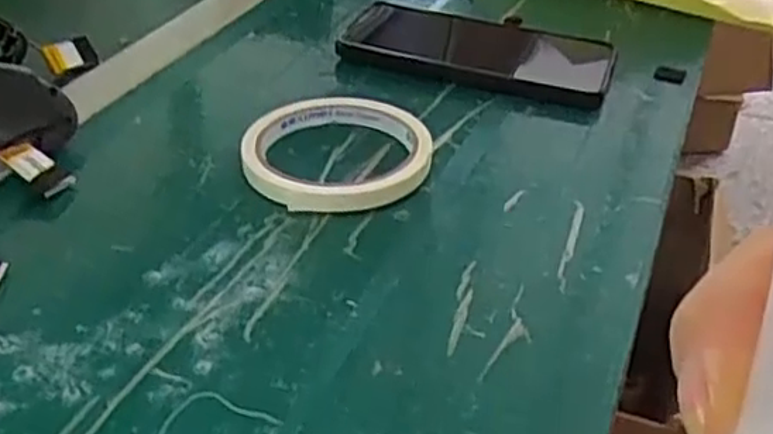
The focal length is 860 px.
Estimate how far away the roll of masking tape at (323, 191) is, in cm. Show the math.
Opposite edges: (238, 154), (433, 154)
Actual span ≈ 9.9 cm
Apparent span = 433 - 238 = 195 px
Depth = focal length × actual span / apparent span = 860 × 9.9 / 195 = 43.7 cm
